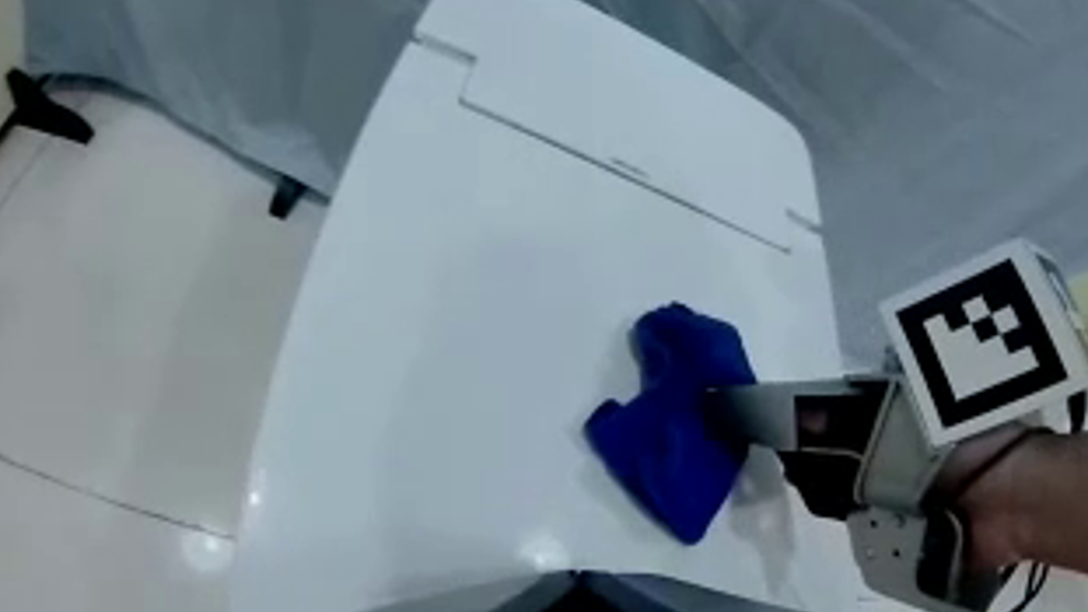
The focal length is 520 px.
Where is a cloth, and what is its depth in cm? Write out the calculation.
Pixel: (676, 424)
Edge pixels: (636, 502), (725, 323)
Size in pixels = √((725 - 636)² + (502 - 323)²) = 200 px
Real size ≈ 11.8 cm
Distance from the camera = focal length × real size / size in pixels = 520 × 11.8 / 200 = 30.7 cm
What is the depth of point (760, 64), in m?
0.57
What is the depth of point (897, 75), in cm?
56.3
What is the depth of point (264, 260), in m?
0.68
